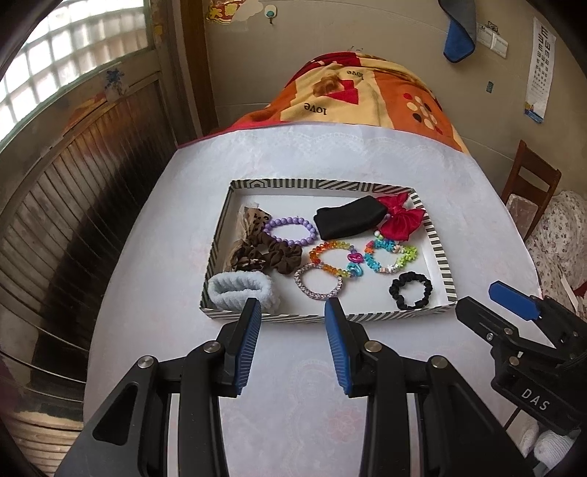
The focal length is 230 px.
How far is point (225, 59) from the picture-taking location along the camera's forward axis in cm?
54.6

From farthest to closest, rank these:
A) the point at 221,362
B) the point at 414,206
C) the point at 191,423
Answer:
1. the point at 414,206
2. the point at 221,362
3. the point at 191,423

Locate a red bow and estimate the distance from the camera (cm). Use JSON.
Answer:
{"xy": [400, 218], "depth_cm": 33.2}

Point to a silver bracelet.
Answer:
(318, 283)

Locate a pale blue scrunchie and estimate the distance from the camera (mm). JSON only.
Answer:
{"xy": [240, 292], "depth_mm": 240}

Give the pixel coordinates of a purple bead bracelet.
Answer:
[292, 231]

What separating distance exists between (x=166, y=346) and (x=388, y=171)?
48.4 centimetres

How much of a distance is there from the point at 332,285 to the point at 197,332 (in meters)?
0.187

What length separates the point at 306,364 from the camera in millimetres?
235

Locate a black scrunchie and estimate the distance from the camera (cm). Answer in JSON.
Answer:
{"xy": [411, 290], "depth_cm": 28.8}

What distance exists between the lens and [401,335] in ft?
0.829

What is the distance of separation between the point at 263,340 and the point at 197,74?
786 mm

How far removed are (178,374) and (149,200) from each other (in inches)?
16.80

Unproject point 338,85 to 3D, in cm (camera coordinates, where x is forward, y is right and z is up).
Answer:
(49.9, 12.5, 44.3)

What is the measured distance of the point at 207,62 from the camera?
1.780 feet

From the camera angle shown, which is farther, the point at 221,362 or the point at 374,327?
the point at 374,327

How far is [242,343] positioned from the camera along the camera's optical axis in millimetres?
81

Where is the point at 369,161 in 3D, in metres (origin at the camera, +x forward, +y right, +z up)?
(0.409, 0.153, 0.169)

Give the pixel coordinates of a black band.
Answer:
[349, 220]

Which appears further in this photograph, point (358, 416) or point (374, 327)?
point (374, 327)

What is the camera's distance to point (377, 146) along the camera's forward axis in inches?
16.45

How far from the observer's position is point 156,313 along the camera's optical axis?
262 millimetres

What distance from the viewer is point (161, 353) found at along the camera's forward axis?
0.755ft
